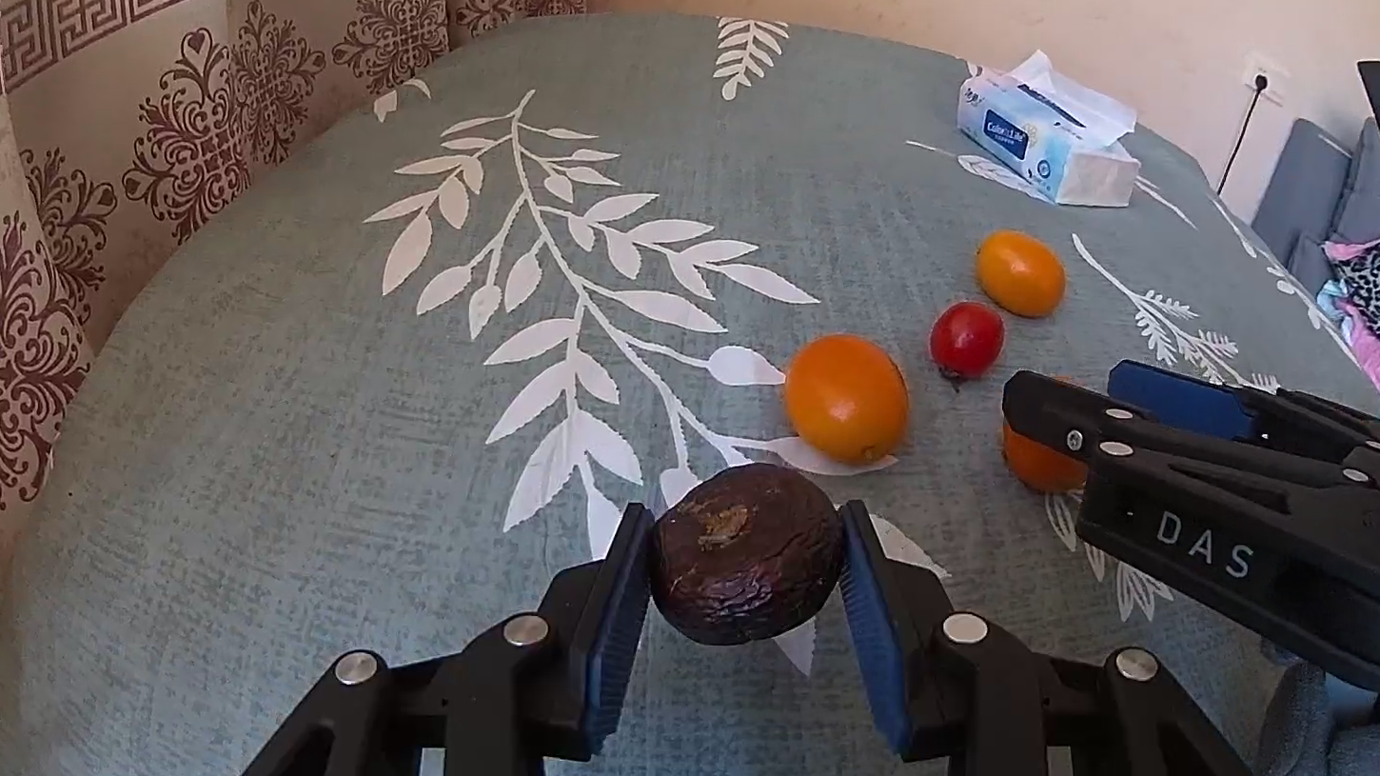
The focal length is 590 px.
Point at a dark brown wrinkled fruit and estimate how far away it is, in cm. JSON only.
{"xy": [748, 563], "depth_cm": 10.1}
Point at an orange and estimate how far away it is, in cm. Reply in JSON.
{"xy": [843, 390], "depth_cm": 16.8}
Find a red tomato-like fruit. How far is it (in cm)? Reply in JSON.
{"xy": [970, 330], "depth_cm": 20.3}
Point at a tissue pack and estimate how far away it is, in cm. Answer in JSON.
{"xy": [1034, 120], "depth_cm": 34.5}
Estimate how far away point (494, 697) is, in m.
0.060
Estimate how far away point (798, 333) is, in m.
0.222
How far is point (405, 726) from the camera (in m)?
0.059
